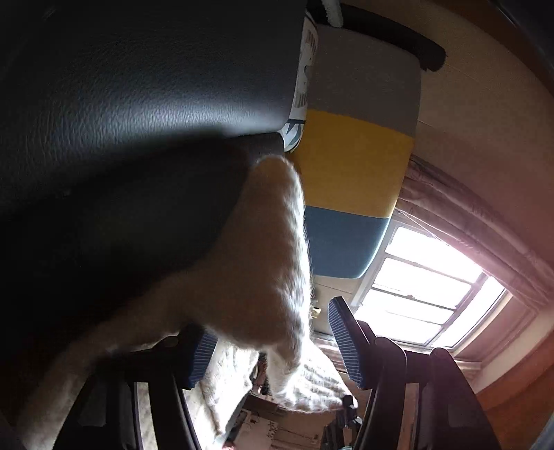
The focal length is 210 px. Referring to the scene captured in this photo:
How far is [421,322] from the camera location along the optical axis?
1.426 meters

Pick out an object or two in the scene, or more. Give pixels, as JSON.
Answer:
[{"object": "bright window", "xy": [426, 291]}]

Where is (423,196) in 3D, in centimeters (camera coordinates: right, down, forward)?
(70.8, -22.3, 83.0)

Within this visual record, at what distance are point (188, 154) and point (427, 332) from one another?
7.023 feet

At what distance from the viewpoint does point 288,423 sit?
218.3cm

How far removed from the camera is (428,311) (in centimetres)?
134.7

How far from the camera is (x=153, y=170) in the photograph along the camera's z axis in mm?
92

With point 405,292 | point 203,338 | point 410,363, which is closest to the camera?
point 410,363

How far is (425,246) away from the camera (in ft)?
3.768

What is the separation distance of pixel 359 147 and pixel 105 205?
0.810 meters

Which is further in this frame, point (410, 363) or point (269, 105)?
point (269, 105)

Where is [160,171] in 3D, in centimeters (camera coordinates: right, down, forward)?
(-6.2, -3.8, 9.7)

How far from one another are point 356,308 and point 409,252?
24.41 inches

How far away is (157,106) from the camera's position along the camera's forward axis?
0.248 ft

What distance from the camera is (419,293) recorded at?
1311mm

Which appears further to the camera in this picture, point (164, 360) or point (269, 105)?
point (269, 105)

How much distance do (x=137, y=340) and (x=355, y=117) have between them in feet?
2.719

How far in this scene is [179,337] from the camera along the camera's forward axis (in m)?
0.076
